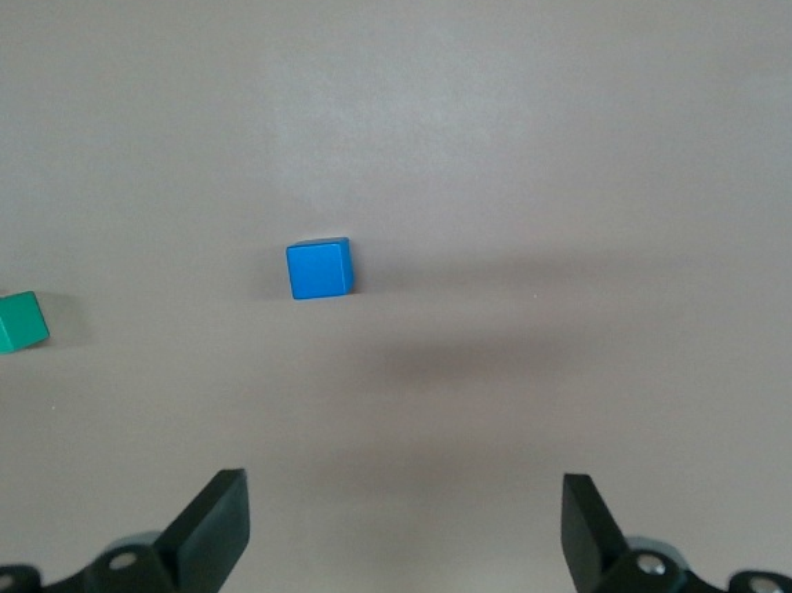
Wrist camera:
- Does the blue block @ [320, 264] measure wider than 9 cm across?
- No.
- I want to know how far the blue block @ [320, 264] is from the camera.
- Estimated at 19.0 in.
